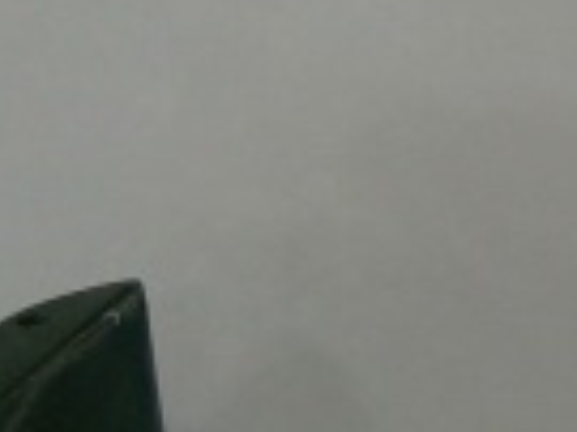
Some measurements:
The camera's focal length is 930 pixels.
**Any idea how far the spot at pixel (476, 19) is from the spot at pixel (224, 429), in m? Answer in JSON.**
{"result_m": 0.072}

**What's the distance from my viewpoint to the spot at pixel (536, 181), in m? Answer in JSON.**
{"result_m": 0.118}

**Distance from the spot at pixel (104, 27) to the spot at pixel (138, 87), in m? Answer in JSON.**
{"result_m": 0.015}

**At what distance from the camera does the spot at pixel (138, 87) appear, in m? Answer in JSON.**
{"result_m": 0.143}

